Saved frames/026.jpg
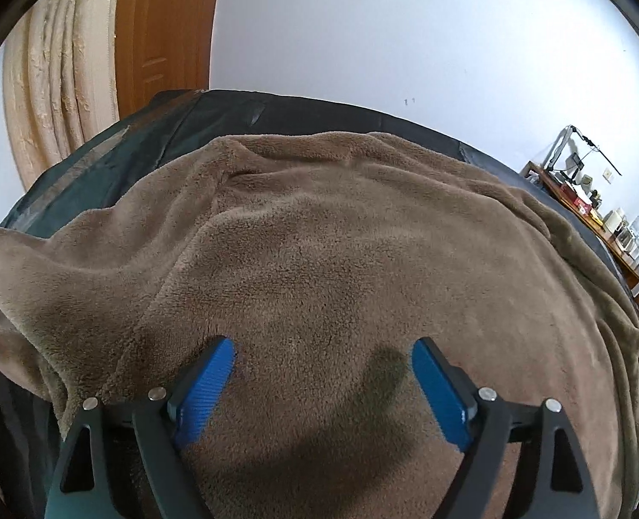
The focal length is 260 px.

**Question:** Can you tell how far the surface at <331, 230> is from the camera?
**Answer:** 15.6 centimetres

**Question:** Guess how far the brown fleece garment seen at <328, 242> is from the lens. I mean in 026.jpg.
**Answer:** 14.9 centimetres

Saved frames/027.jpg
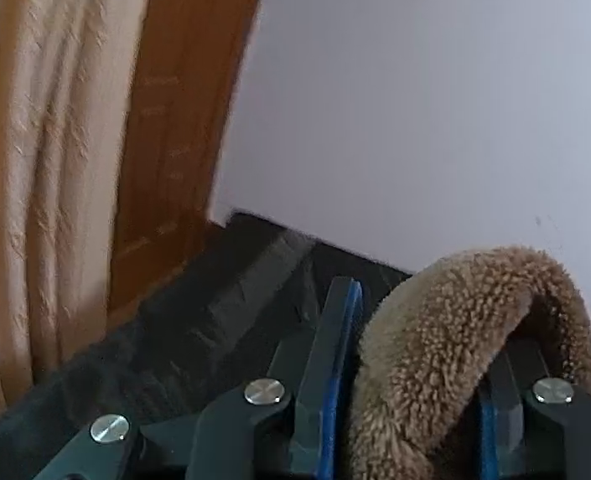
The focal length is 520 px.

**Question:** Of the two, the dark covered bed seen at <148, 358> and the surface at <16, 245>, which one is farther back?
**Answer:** the surface at <16, 245>

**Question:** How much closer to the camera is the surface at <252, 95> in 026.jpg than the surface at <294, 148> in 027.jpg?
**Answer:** 139.6 centimetres

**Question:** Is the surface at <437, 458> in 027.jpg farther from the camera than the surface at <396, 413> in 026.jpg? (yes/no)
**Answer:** no

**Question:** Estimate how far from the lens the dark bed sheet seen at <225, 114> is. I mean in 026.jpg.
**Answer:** 32.5 centimetres

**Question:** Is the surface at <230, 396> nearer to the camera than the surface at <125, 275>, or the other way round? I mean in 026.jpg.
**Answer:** the surface at <230, 396>

